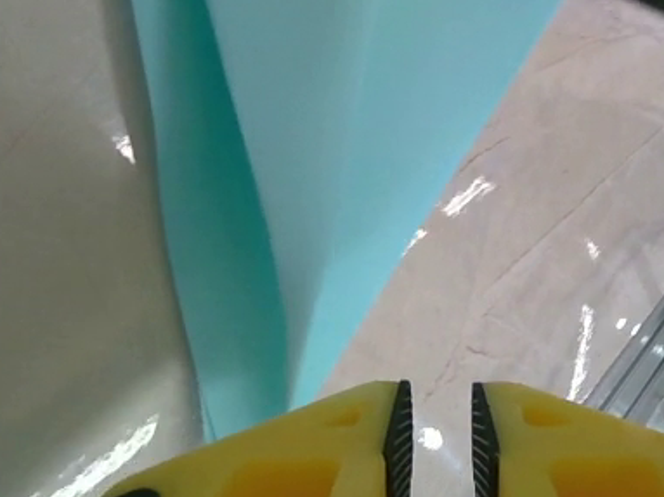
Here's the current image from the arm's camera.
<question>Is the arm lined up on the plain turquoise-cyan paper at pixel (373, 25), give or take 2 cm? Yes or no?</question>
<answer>No.</answer>
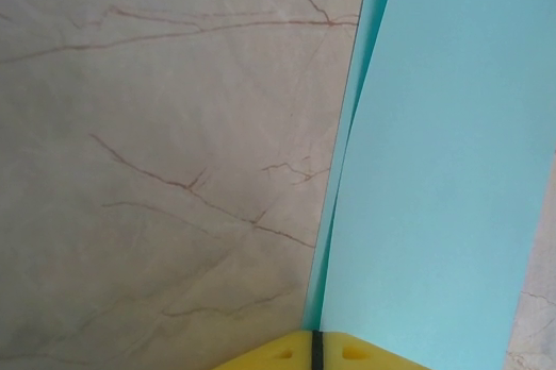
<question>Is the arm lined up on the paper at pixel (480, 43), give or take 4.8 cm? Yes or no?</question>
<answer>No.</answer>
